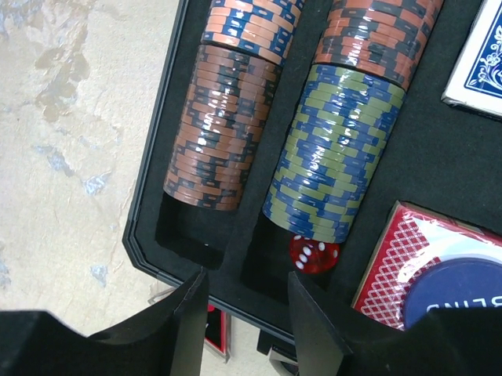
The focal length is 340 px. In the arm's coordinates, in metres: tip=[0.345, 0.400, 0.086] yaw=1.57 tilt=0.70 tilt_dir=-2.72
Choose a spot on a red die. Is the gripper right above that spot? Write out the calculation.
Red die: at (313, 254)
Spot straight below the gripper: (269, 254)
Gap right in the picture ~ 0.024 m
Gap up in the picture ~ 0.004 m
Picture right, in the arm's axes = (cos(yaw), sin(yaw)) = (cos(1.57), sin(1.57)) = (0.001, 1.000)
Picture up, in the arm's axes = (-sin(yaw), cos(yaw)) = (-1.000, 0.001)
Move = gap right * picture right + gap up * picture up = 0.024 * (0.001, 1.000) + 0.004 * (-1.000, 0.001) = (-0.004, 0.024) m
Goal = tip + move = (0.345, 0.400) + (-0.004, 0.024) = (0.341, 0.424) m
Length of the move = sqrt((-0.004)**2 + 0.024**2) = 0.024 m
Lined up (within 0.02 m)? 0.024 >= 0.02, so no
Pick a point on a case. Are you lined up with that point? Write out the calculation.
Case: at (486, 171)
Spot straight below the gripper: (269, 254)
Gap right in the picture ~ 0.091 m
Gap up in the picture ~ 0.045 m
Picture right, in the arm's axes = (cos(yaw), sin(yaw)) = (cos(1.57), sin(1.57)) = (0.001, 1.000)
Picture up, in the arm's axes = (-sin(yaw), cos(yaw)) = (-1.000, 0.001)
Move = gap right * picture right + gap up * picture up = 0.091 * (0.001, 1.000) + 0.045 * (-1.000, 0.001) = (-0.045, 0.091) m
Goal = tip + move = (0.345, 0.400) + (-0.045, 0.091) = (0.300, 0.491) m
Length of the move = sqrt((-0.045)**2 + 0.091**2) = 0.102 m
Lined up (within 0.02 m)? 0.102 >= 0.02, so no
